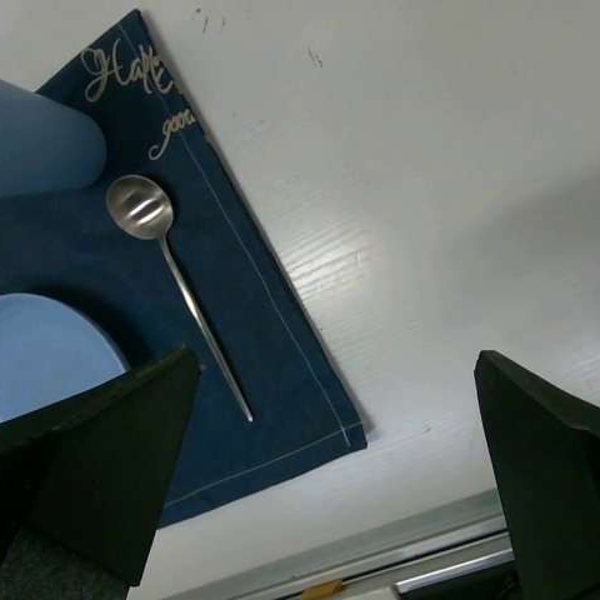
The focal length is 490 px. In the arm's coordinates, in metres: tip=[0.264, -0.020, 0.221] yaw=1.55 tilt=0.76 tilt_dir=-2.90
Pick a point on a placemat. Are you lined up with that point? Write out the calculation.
Placemat: at (58, 246)
Where the gripper would land if lowered vertically: (418, 282)
Error right in the image ~ -0.299 m
Error up in the image ~ 0.023 m
Image right, in the arm's axes = (cos(yaw), sin(yaw)) = (cos(1.55), sin(1.55)) = (0.021, 1.000)
Image up, in the arm's axes = (-sin(yaw), cos(yaw)) = (-1.000, 0.021)
Move = error right * image right + error up * image up = -0.299 * (0.021, 1.000) + 0.023 * (-1.000, 0.021) = (-0.029, -0.299) m
Target = tip + move = (0.264, -0.020) + (-0.029, -0.299) = (0.235, -0.319) m
Distance to move = sqrt((-0.029)**2 + (-0.299)**2) = 0.300 m
Lined up (within 0.02 m)? 0.300 >= 0.02, so no
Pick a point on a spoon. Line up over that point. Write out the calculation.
Spoon: at (140, 206)
Where the gripper would land if lowered vertically: (418, 282)
Error right in the image ~ -0.207 m
Error up in the image ~ 0.055 m
Image right, in the arm's axes = (cos(yaw), sin(yaw)) = (cos(1.55), sin(1.55)) = (0.021, 1.000)
Image up, in the arm's axes = (-sin(yaw), cos(yaw)) = (-1.000, 0.021)
Move = error right * image right + error up * image up = -0.207 * (0.021, 1.000) + 0.055 * (-1.000, 0.021) = (-0.059, -0.206) m
Target = tip + move = (0.264, -0.020) + (-0.059, -0.206) = (0.205, -0.226) m
Distance to move = sqrt((-0.059)**2 + (-0.206)**2) = 0.214 m
Lined up already (within 0.02 m)? 0.214 >= 0.02, so no
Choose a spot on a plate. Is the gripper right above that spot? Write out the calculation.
Plate: at (24, 353)
Where the gripper would land if lowered vertically: (418, 282)
Error right in the image ~ -0.348 m
Error up in the image ~ -0.072 m
Image right, in the arm's axes = (cos(yaw), sin(yaw)) = (cos(1.55), sin(1.55)) = (0.021, 1.000)
Image up, in the arm's axes = (-sin(yaw), cos(yaw)) = (-1.000, 0.021)
Move = error right * image right + error up * image up = -0.348 * (0.021, 1.000) + (-0.072) * (-1.000, 0.021) = (0.065, -0.350) m
Target = tip + move = (0.264, -0.020) + (0.065, -0.350) = (0.329, -0.370) m
Distance to move = sqrt(0.065**2 + (-0.350)**2) = 0.356 m
Lined up (within 0.02 m)? 0.356 >= 0.02, so no
